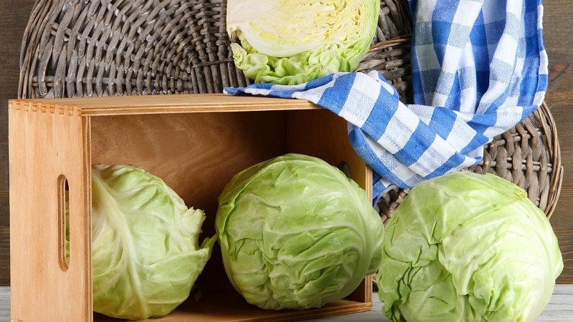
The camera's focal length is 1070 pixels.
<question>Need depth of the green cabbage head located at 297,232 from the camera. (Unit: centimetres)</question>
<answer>It's roughly 115.5 cm from the lens.</answer>
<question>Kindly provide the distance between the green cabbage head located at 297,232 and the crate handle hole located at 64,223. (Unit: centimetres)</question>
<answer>24.7 cm</answer>
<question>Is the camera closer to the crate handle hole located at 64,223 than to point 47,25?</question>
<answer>yes</answer>
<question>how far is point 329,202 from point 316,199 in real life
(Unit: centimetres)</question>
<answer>~1.4 cm</answer>
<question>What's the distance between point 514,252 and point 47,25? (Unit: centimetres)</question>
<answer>Close to 66.3 cm.</answer>
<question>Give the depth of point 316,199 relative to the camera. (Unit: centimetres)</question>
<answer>Roughly 116.8 cm from the viewpoint.</answer>
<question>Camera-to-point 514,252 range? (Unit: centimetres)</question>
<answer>I'd say 104.6 cm.</answer>
